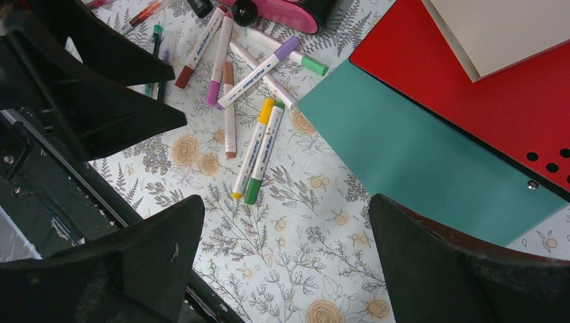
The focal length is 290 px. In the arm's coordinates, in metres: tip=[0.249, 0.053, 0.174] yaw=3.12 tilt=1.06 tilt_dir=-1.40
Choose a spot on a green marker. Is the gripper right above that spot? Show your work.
Green marker: pixel (267, 142)
Spot straight below the gripper: (338, 204)
Gap right in the image ≈ -0.078 m
Gap up in the image ≈ 0.070 m
Image right, in the arm's axes = (cos(yaw), sin(yaw)) = (cos(3.12), sin(3.12)) = (-1.000, 0.022)
Image up, in the arm's axes = (-sin(yaw), cos(yaw)) = (-0.022, -1.000)
Move = gap right × image right + gap up × image up = -0.078 × (-1.000, 0.022) + 0.070 × (-0.022, -1.000) = (0.076, -0.072) m
Target = tip + move = (0.249, 0.053) + (0.076, -0.072) = (0.325, -0.019) m
Distance to move = √(0.076² + (-0.072)²) = 0.105 m
Lined up (within 0.02 m)? 0.105 ≥ 0.02, so no
